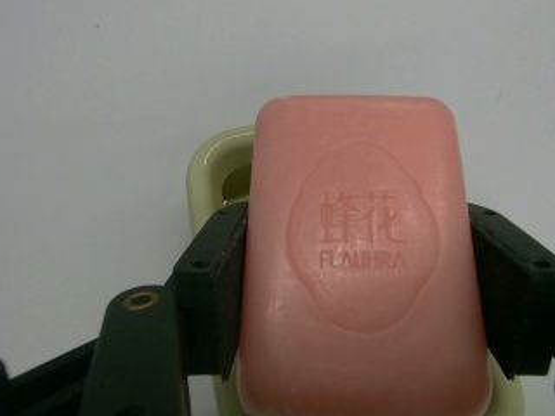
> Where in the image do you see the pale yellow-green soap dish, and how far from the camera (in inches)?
(219, 170), 5 in
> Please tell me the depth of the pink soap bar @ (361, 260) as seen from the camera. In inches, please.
3 in.
